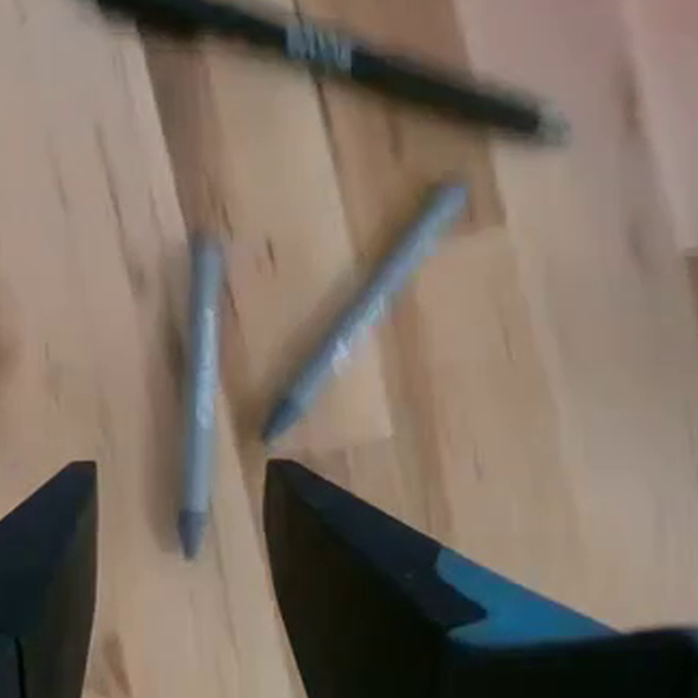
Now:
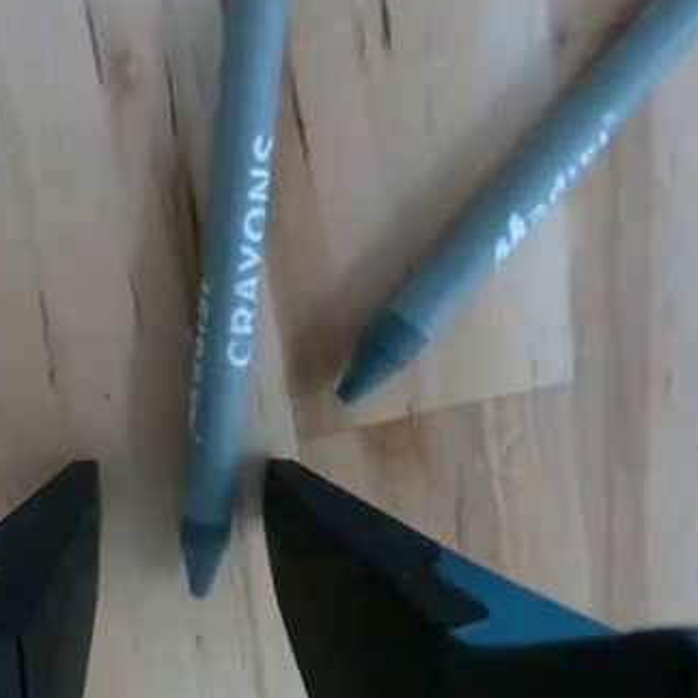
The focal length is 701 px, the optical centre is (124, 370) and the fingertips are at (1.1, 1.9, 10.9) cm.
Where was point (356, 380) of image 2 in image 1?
[269, 431]
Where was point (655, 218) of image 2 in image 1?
[424, 348]
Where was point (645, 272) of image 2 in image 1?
[423, 376]
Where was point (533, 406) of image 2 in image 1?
[372, 452]
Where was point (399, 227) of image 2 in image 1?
[287, 353]
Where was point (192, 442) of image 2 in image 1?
[183, 467]
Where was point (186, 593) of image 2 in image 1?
[183, 557]
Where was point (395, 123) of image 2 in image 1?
[280, 300]
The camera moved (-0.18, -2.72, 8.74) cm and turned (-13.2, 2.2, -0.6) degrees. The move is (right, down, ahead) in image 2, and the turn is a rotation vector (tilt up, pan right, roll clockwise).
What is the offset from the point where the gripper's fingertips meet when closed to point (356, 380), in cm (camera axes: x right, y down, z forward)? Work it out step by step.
Same point in image 1: (269, 431)
Lens distortion: small
Corrected for the turn = (269, 431) rotated by (13.2, -2.2, 0.6) degrees = (242, 270)
Disparity in x = 242 − 356 = -114 px
Pixels from centre = 242 − 124 = 118 px
Depth = (focal length × move right − pixels from centre × move ahead) ÷ disparity = (701 × (-0.18) − 118 × 8.74) ÷ (-114) = (-126.18 − 1031.32) ÷ (-114) = -1157.5 ÷ (-114) = 10.2 cm
Right of the camera = (x − centre x) × depth ÷ focal length = (356 − 124) × 10.2 ÷ 701 = 3.4 cm
Down from the camera = (y − centre y) × depth ÷ focal length = (380 − 370) × 10.2 ÷ 701 = 0.1 cm
From the fingertips = (right, down, depth) − fingertips = (3.4, 0.1, 10.2) − (1.1, 1.9, 10.9) = (2.3, -1.8, -0.7) cm
Would closing now pinch that exact spot? no
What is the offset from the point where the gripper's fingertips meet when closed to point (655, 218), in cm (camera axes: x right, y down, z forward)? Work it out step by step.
Same point in image 1: (424, 348)
Lens distortion: small
Corrected for the turn = (424, 348) rotated by (13.2, -2.2, 0.6) degrees = (403, 187)
Disparity in x = 403 − 655 = -252 px
Pixels from centre = 403 − 124 = 279 px
Depth = (focal length × move right − pixels from centre × move ahead) ÷ disparity = (701 × (-0.18) − 279 × 8.74) ÷ (-252) = (-126.18 − 2438.46) ÷ (-252) = -2564.64 ÷ (-252) = 10.2 cm
Right of the camera = (x − centre x) × depth ÷ focal length = (655 − 124) × 10.2 ÷ 701 = 7.7 cm
Down from the camera = (y − centre y) × depth ÷ focal length = (218 − 370) × 10.2 ÷ 701 = -2.2 cm
From the fingertips = (right, down, depth) − fingertips = (7.7, -2.2, 10.2) − (1.1, 1.9, 10.9) = (6.6, -4.1, -0.7) cm
Would closing now pinch that exact spot? no
